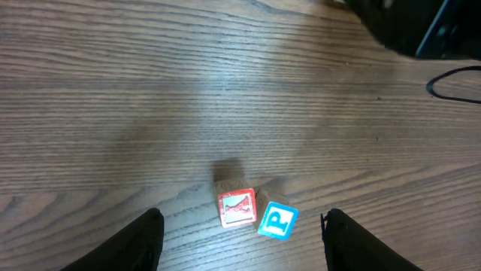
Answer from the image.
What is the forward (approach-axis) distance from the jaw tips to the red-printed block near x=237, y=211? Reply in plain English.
Depth-wise, along the approach, the red-printed block near x=237, y=211 lies in front of the fingers by 0.081 m.
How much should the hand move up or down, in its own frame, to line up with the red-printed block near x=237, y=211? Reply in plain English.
The gripper's vertical error to the red-printed block near x=237, y=211, expressed in its own frame, is 0.070 m down.
